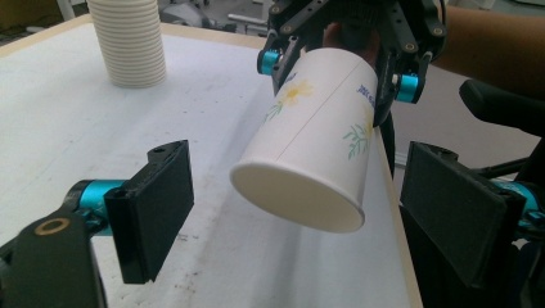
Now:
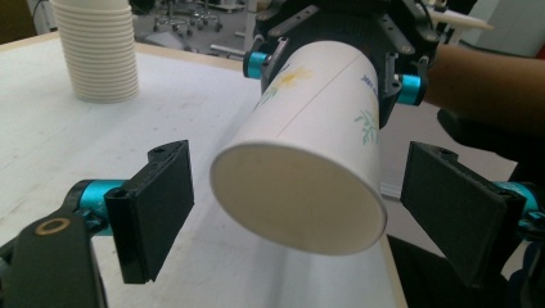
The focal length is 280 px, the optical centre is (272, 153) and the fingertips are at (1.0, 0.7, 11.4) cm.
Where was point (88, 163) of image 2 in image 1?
[130, 146]
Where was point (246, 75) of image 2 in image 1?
[259, 71]
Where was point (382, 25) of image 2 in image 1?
[391, 16]
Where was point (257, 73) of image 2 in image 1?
[269, 71]
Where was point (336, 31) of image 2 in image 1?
[348, 17]
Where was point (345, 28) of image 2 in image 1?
[357, 14]
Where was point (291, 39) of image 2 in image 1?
[301, 37]
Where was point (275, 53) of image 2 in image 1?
[285, 54]
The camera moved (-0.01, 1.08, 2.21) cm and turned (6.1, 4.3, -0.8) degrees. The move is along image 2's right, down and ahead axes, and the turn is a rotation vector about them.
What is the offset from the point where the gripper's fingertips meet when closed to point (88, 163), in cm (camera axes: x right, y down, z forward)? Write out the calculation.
Same point in image 1: (130, 146)
Lens distortion: small, but there's too little parallax to triangulate reliably
Estimated depth ≈ 23.8 cm
Right of the camera ≈ -15.9 cm
Down from the camera ≈ 0.8 cm
From the fingertips = (right, down, depth) − fingertips = (-15.9, 0.8, 23.8) − (1.0, 0.7, 11.4) = (-16.9, 0.1, 12.4) cm
Between the fingers? no
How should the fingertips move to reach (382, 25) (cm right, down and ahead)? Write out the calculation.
Same point in image 1: (391, 16)
Lens distortion: small
With the camera's turn undone = (391, 16) rotated by (-6.1, -4.3, 0.8) degrees = (364, 56)
Disparity in y = 56 − 25 = 31 px
Pixels from centre = 56 − 153 = -97 px
Depth = (focal length × move down − pixels from centre × move ahead) ÷ disparity = (280 × 1.08 − (-97) × 2.21) ÷ 31 = (302.4 − (-214.37)) ÷ 31 = 516.77 ÷ 31 = 16.7 cm
Right of the camera = (x − centre x) × depth ÷ focal length = (382 − 272) × 16.7 ÷ 280 = 6.6 cm
Down from the camera = (y − centre y) × depth ÷ focal length = (25 − 153) × 16.7 ÷ 280 = -7.6 cm
From the fingertips = (right, down, depth) − fingertips = (6.6, -7.6, 16.7) − (1.0, 0.7, 11.4) = (5.6, -8.3, 5.3) cm
Between the fingers? no
